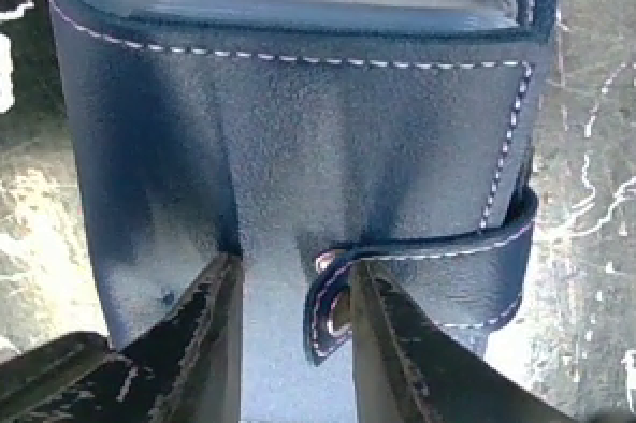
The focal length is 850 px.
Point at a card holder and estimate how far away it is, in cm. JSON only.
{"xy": [308, 108], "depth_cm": 11.9}
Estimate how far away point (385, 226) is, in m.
0.134
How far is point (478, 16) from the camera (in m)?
0.119
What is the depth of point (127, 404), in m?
0.084
